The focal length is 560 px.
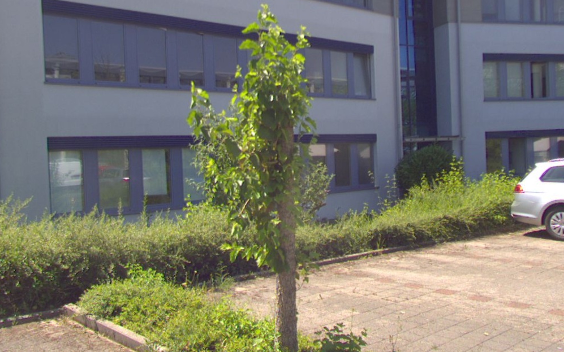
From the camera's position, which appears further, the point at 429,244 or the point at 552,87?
the point at 552,87

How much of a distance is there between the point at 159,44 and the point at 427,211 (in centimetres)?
862

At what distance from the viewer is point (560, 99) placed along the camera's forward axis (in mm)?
25360

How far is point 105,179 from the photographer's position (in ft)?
46.5

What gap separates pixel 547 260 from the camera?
837cm

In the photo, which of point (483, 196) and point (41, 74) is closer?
point (483, 196)

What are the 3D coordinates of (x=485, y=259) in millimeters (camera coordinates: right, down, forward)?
(2954, 1170, 8466)

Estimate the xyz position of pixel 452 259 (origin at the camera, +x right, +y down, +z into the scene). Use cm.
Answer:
(246, 118, 840)

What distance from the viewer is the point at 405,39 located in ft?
77.1

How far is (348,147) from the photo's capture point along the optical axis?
20189 mm

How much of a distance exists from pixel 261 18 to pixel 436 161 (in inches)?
662

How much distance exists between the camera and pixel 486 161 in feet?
79.1

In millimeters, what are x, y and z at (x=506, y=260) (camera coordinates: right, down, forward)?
(3215, 1178, 8374)

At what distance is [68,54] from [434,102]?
15.9m

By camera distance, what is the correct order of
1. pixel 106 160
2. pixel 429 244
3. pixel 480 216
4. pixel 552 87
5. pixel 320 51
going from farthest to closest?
pixel 552 87 > pixel 320 51 > pixel 106 160 > pixel 480 216 > pixel 429 244

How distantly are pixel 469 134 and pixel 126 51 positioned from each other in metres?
15.1

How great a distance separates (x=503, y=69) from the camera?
80.3ft

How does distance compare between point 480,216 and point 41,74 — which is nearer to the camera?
point 480,216

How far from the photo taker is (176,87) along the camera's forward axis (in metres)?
15.5

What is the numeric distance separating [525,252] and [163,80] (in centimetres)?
1008

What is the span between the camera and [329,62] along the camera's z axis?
64.7 ft

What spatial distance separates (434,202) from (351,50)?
10553 mm

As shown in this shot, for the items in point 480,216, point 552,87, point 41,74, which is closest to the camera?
point 480,216
